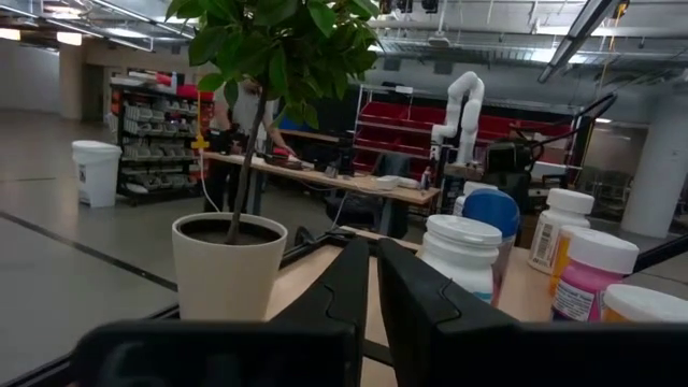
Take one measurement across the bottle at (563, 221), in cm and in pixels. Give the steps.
Real span ~ 9.6 cm
Edge pixels: (544, 271), (576, 191)
Span in the image = sqrt((576 - 544)**2 + (271 - 191)**2) = 86 px
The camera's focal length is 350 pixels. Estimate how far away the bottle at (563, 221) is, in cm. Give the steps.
Depth = focal length * real span / span in the image = 350 * 9.6 / 86 = 39.1 cm
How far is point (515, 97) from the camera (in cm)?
467.0
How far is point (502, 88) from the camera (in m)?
4.71
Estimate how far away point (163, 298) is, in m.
1.95
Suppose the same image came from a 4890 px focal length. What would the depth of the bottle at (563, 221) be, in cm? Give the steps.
Depth = focal length * real span / span in the image = 4890 * 9.6 / 86 = 545.9 cm
